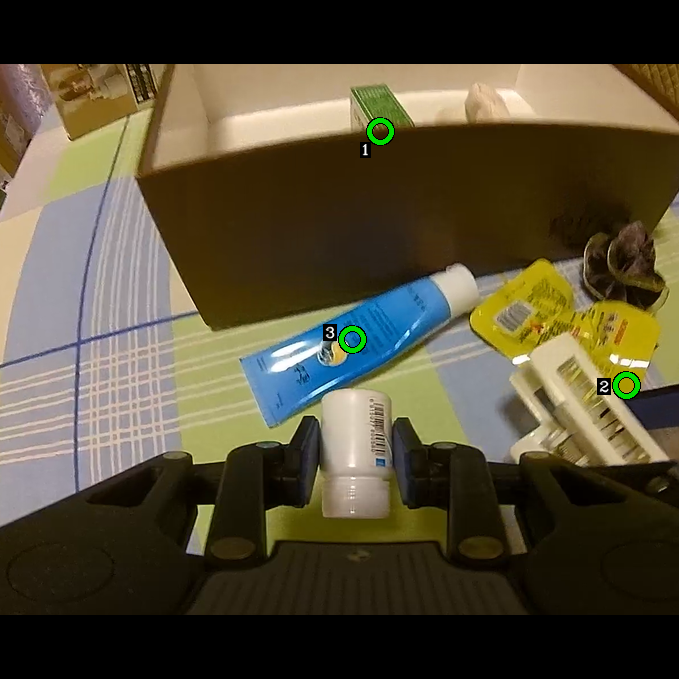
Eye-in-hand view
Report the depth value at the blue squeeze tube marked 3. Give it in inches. approximately 9.4 in
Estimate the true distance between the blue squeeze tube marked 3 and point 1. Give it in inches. approximately 4.6 in
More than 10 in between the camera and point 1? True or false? false
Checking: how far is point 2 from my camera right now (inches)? approximately 7.8 in
